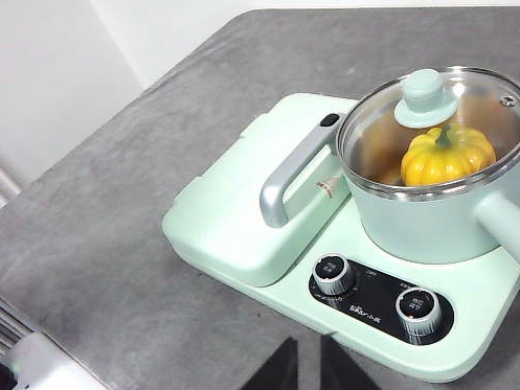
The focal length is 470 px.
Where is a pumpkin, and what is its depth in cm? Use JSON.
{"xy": [448, 155], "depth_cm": 41.0}
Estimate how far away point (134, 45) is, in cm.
145.0
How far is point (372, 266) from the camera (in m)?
0.42
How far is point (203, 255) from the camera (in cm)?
46.4
